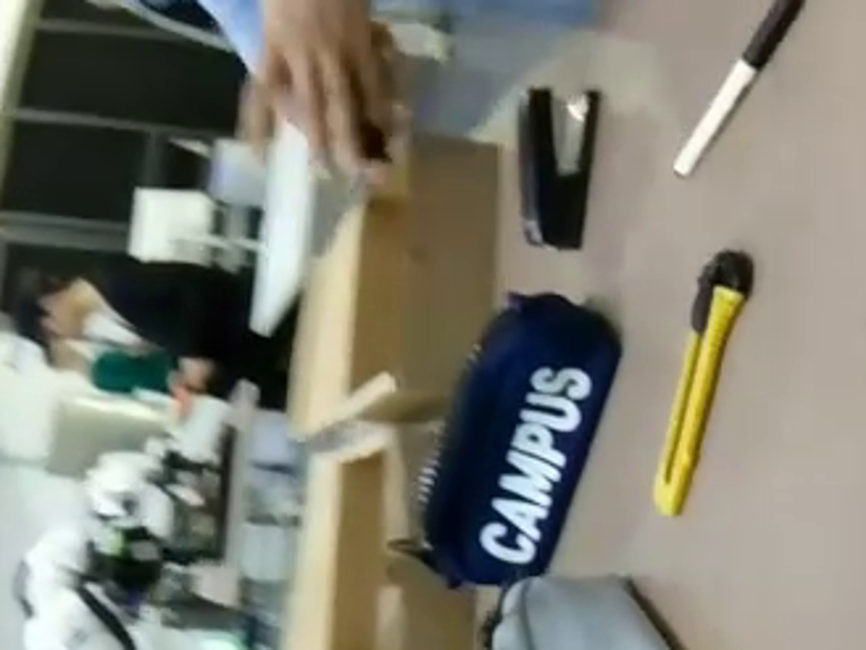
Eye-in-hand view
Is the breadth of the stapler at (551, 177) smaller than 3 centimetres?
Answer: no
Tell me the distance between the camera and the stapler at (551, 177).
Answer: 64.8 centimetres
